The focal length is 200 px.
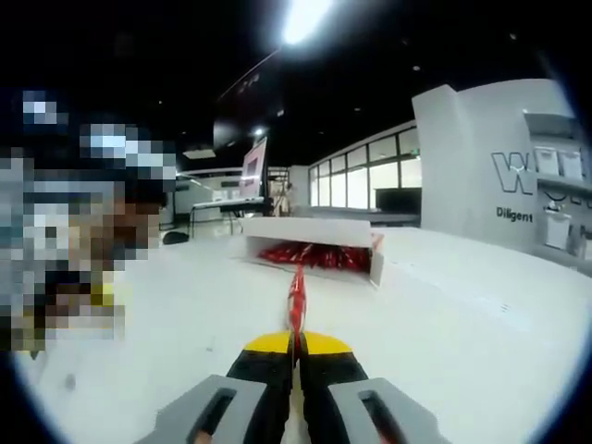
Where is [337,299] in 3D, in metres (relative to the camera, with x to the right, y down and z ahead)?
(0.048, 0.071, 0.218)

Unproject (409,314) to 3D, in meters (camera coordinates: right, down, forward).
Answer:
(0.119, 0.080, 0.168)

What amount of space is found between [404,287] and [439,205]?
2420 millimetres

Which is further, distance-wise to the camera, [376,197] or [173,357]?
[376,197]

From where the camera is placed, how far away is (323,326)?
6.57 inches

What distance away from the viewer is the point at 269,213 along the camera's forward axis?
893mm

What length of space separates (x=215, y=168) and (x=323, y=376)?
17.968 feet

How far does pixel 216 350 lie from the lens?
0.417ft

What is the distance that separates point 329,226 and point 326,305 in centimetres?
12.2

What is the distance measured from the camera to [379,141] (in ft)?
10.875

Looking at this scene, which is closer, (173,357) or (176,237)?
(173,357)

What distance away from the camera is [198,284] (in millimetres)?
253

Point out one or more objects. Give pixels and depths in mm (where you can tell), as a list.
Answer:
- pouch [297,294]
- open white box [314,239]: 304 mm

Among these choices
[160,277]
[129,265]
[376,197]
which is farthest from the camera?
[376,197]

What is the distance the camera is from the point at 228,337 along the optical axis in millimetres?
146

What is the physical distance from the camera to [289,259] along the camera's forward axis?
1.130 feet

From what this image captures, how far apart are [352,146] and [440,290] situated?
4.645 m

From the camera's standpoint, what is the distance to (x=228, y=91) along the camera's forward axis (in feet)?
2.516
